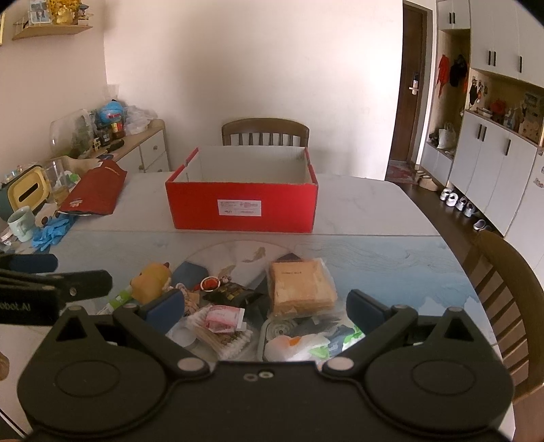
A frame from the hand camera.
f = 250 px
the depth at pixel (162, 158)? I'd estimate 1.265 m.
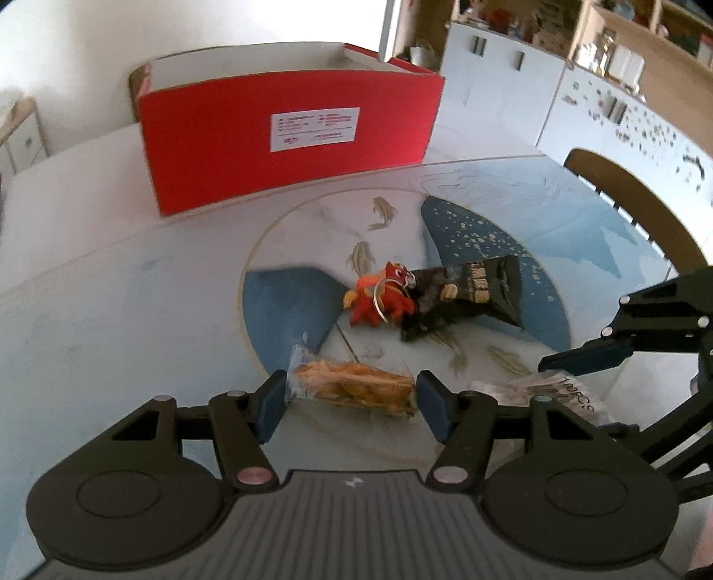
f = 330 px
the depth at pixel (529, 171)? I'd estimate 0.404 m.
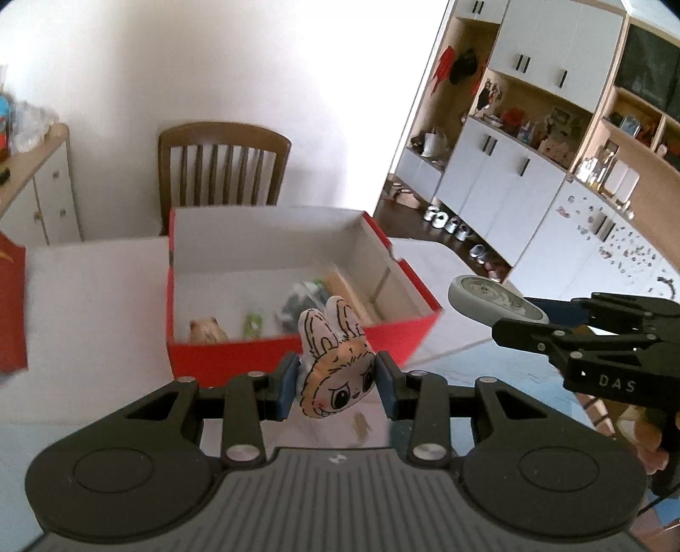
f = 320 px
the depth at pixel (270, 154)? I'd estimate 1.018 m.
